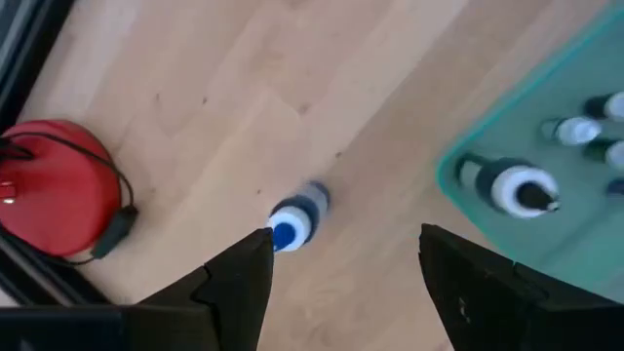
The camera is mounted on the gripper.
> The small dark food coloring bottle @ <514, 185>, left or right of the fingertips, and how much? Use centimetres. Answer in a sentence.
The horizontal offset in the image from the tool tip to the small dark food coloring bottle @ <514, 185> is 10.6cm to the right.
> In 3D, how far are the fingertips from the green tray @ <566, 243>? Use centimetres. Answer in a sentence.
Measured from the fingertips, the green tray @ <566, 243> is 25.8cm away.
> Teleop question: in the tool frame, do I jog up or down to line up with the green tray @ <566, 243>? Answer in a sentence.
To aim directly at the green tray @ <566, 243>, the end effector must shift, in its own frame, down.
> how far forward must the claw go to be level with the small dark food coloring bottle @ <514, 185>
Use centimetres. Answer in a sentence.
Looking down the gripper's axis, the fingertips are behind the small dark food coloring bottle @ <514, 185> by 7.5cm.
